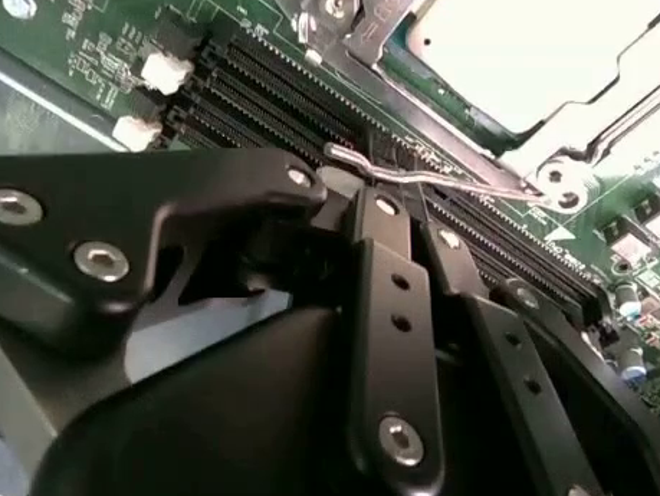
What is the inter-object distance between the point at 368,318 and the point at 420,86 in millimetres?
79

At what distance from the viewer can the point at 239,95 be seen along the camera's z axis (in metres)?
0.151

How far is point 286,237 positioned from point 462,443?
0.172 feet

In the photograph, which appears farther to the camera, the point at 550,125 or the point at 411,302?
the point at 550,125

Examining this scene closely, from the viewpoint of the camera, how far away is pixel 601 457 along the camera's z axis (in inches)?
3.98

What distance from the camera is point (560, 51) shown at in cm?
12.8

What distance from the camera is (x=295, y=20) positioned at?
0.454ft

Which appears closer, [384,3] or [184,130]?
[384,3]

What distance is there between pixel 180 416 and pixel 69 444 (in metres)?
0.012

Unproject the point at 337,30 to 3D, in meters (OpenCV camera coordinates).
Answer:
(0.002, -0.051, 0.135)

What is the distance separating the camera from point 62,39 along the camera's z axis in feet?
0.503

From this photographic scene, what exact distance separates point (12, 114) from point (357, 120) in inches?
3.57

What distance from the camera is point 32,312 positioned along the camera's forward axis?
70 mm

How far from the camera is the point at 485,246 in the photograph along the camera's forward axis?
0.173m

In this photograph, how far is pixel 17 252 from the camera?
68 millimetres

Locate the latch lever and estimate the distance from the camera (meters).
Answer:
[433,176], 0.154 meters

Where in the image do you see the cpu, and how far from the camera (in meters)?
(534, 23), 0.125 meters

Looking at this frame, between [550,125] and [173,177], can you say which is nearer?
[173,177]

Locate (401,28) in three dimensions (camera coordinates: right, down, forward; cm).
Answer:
(1.6, -5.0, 13.2)
